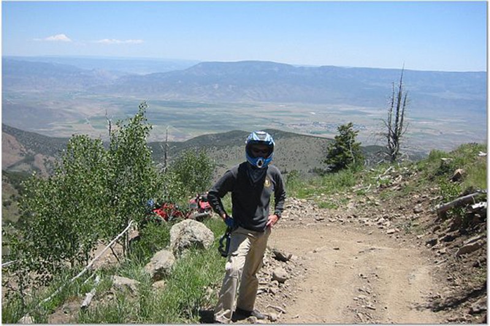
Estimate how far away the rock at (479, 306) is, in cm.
532.8
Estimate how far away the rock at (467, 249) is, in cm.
725.4
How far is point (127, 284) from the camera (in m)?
5.816
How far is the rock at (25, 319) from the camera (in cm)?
508.6
